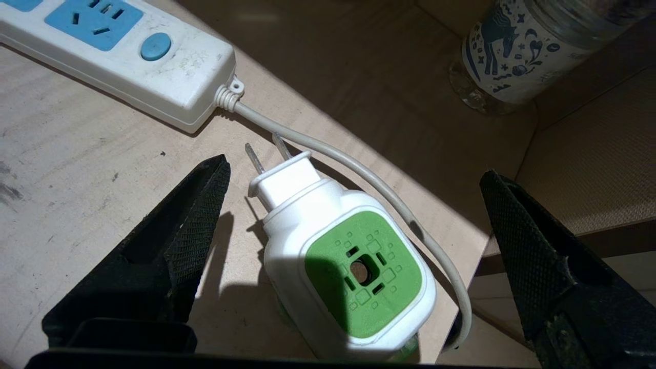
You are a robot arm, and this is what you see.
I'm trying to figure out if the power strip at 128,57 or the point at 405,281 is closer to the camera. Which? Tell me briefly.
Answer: The point at 405,281, by the look of it.
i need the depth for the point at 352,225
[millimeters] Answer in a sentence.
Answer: It's about 115 mm away.
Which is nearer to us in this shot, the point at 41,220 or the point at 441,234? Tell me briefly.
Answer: The point at 41,220, I think.
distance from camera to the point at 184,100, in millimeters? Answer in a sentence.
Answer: It's about 176 mm away.
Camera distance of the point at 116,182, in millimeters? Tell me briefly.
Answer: 183 mm, roughly.
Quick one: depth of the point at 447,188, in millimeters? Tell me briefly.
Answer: Maybe 238 mm.
